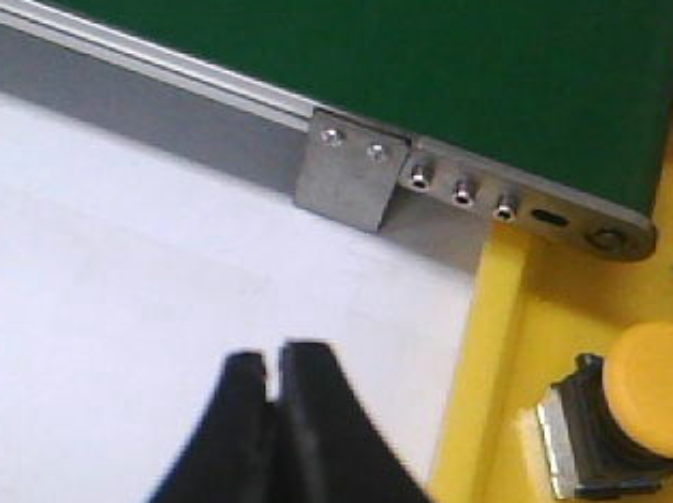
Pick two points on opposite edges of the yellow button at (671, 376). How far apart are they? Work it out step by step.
Real size ≈ 3.6 cm
Edges: (671, 324), (671, 456)
Apparent size = 456 - 324 = 132 px
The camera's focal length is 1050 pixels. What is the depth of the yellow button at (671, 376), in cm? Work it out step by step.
Distance from the camera = focal length × real size / apparent size = 1050 × 3.6 / 132 = 28.6 cm
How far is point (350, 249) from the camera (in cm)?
38.9
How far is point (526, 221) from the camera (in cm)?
34.0
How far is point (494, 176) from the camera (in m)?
0.329
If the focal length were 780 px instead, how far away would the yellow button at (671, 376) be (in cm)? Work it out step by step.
Distance from the camera = focal length × real size / apparent size = 780 × 3.6 / 132 = 21.3 cm
